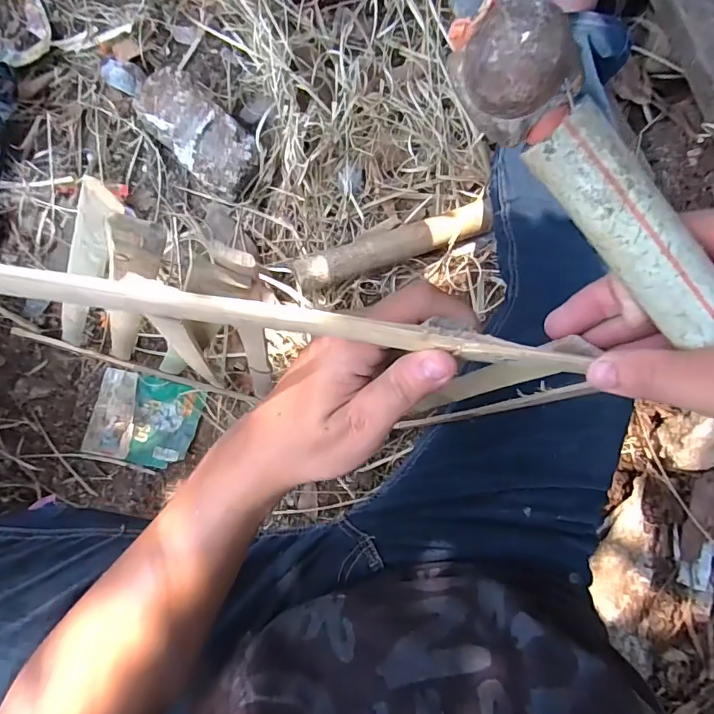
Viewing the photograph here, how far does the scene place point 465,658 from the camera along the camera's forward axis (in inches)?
10.71

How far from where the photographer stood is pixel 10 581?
0.338 metres

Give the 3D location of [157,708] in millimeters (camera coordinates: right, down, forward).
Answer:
(-112, 197, 268)

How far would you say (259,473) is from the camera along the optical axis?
0.230 metres

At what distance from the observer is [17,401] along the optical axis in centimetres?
63.7

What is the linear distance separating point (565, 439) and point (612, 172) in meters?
0.326

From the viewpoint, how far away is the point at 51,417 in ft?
2.106

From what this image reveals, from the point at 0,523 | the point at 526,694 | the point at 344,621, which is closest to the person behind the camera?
the point at 526,694

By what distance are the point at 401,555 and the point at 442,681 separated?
0.378 feet

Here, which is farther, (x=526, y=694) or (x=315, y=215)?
(x=315, y=215)

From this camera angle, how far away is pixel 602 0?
62.9 centimetres

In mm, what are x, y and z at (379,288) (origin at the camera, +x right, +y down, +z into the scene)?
(32, -98, 686)

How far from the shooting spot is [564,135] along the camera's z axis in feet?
0.481

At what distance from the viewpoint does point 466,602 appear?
31.4 cm

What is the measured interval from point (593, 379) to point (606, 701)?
7.11 inches

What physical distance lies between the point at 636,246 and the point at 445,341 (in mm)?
71

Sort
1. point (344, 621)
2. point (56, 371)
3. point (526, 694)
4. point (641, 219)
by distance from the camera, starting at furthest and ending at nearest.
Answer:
point (56, 371)
point (344, 621)
point (526, 694)
point (641, 219)

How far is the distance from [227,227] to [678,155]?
65.6 centimetres

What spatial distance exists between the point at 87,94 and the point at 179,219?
211 millimetres

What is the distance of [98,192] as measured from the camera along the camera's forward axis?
8.45 inches

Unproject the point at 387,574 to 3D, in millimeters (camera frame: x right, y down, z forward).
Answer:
(23, 164, 361)
